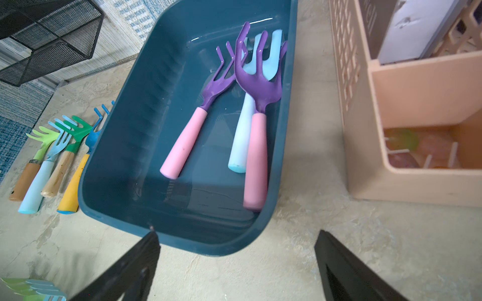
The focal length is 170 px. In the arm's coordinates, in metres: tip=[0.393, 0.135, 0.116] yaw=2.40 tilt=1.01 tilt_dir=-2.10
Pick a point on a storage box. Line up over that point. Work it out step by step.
Storage box: pixel (125, 145)
Going straight down, the gripper lands at: (251, 247)
Gap right in the image ≈ -0.194 m
Gap up in the image ≈ 0.125 m
Image right, in the arm's axes = (cos(yaw), sin(yaw)) = (cos(2.40), sin(2.40)) = (-0.737, 0.675)
Image up, in the arm's axes = (-sin(yaw), cos(yaw)) = (-0.675, -0.737)
Move = gap right × image right + gap up × image up = -0.194 × (-0.737, 0.675) + 0.125 × (-0.675, -0.737) = (0.059, -0.223) m
Target = tip + move = (0.393, 0.135) + (0.059, -0.223) = (0.452, -0.088) m
Distance to move = √(0.059² + (-0.223)²) = 0.231 m
Lined up before the move (within 0.02 m)? 0.231 ≥ 0.02, so no
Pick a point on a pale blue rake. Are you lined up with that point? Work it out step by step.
Pale blue rake: pixel (242, 135)
Going straight down, the gripper lands at: (251, 247)
Gap right in the image ≈ -0.018 m
Gap up in the image ≈ 0.116 m
Image right, in the arm's axes = (cos(yaw), sin(yaw)) = (cos(2.40), sin(2.40)) = (-0.737, 0.675)
Image up, in the arm's axes = (-sin(yaw), cos(yaw)) = (-0.675, -0.737)
Move = gap right × image right + gap up × image up = -0.018 × (-0.737, 0.675) + 0.116 × (-0.675, -0.737) = (-0.065, -0.098) m
Target = tip + move = (0.393, 0.135) + (-0.065, -0.098) = (0.328, 0.037) m
Distance to move = √((-0.065)² + (-0.098)²) = 0.118 m
Lined up (within 0.02 m)? 0.118 ≥ 0.02, so no
